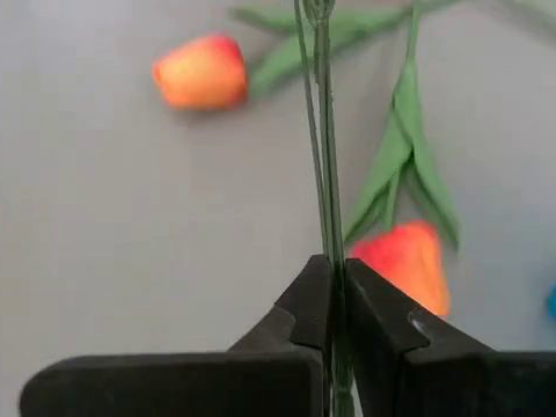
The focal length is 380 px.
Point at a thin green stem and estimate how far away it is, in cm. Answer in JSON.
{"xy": [311, 110], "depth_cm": 20.0}
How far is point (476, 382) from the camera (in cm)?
3.7
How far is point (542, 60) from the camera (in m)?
0.227
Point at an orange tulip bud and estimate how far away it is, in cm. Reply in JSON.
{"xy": [199, 74], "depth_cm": 17.5}
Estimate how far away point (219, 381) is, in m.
0.036
